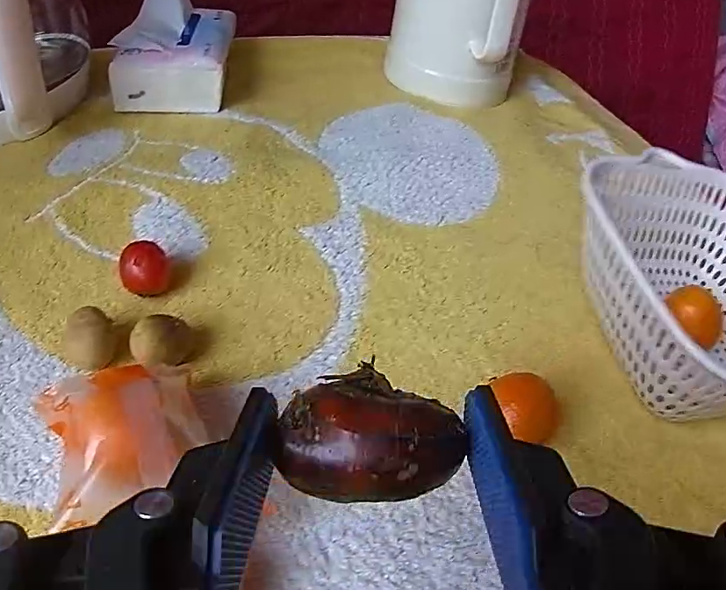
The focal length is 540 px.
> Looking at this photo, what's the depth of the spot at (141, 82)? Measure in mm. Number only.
378
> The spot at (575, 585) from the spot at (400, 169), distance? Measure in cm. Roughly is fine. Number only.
33
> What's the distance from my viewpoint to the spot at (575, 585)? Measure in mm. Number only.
64
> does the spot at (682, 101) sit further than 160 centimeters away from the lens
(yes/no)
No.
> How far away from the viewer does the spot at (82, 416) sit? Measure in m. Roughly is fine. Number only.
0.17
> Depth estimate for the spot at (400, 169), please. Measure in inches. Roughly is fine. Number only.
14
